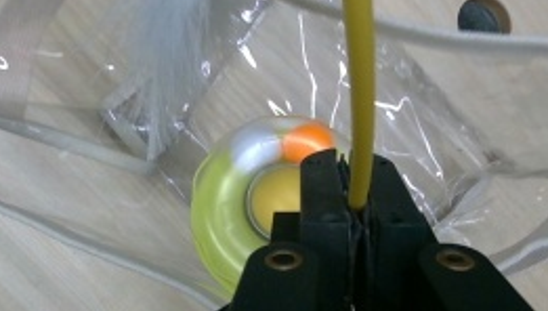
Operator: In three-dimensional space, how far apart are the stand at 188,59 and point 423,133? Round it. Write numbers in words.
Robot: No stand visible
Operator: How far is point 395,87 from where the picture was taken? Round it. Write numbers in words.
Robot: Thirty-six centimetres
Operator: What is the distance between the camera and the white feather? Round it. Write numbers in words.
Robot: Thirty-four centimetres
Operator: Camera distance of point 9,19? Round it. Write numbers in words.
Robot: Twenty-six centimetres
